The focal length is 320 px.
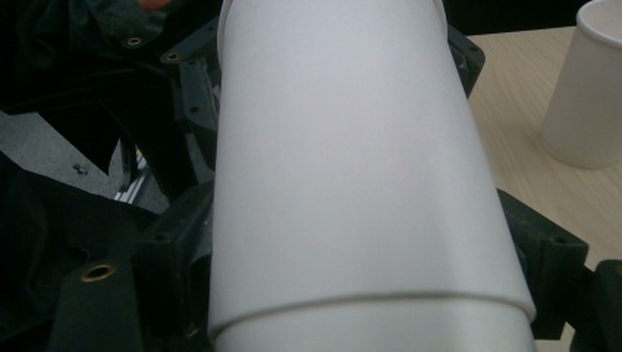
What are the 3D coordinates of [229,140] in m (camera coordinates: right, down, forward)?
(-0.018, -0.008, 0.072)

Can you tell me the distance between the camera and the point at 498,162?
0.914 ft

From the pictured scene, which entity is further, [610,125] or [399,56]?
[610,125]

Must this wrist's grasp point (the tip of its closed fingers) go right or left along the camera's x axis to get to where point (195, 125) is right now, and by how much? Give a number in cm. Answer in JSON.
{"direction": "left", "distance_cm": 4.7}

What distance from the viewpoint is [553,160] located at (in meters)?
0.271

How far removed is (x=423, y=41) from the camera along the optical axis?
0.077m

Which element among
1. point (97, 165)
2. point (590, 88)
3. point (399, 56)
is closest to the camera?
point (399, 56)

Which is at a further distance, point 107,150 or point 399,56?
point 107,150

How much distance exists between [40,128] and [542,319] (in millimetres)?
1893

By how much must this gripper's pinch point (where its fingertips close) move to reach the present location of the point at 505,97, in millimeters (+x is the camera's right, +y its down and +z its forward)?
(194, -88, 218)

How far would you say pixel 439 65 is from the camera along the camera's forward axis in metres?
0.077

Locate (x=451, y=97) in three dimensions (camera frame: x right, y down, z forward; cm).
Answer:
(3.3, -1.8, 7.4)

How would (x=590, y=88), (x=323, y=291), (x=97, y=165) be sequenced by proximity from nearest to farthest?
(x=323, y=291)
(x=590, y=88)
(x=97, y=165)

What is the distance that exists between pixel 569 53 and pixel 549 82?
0.408 feet

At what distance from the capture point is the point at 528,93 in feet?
1.081

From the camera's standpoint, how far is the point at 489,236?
0.061m

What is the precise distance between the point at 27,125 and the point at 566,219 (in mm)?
1966

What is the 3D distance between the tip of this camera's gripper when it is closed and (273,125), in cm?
5.2

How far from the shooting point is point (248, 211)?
0.204 ft

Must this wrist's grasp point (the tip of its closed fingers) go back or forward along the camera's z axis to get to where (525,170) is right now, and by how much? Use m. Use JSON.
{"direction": "forward", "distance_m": 0.156}

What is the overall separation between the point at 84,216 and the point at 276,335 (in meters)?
0.384

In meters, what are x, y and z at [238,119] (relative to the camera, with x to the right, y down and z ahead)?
(-0.016, -0.013, 0.072)

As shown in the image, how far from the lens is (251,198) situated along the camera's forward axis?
63mm

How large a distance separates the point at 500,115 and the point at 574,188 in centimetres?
9.7

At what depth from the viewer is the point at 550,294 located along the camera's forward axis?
0.221ft

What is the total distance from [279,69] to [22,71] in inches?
13.20

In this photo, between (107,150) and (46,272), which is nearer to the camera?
(46,272)
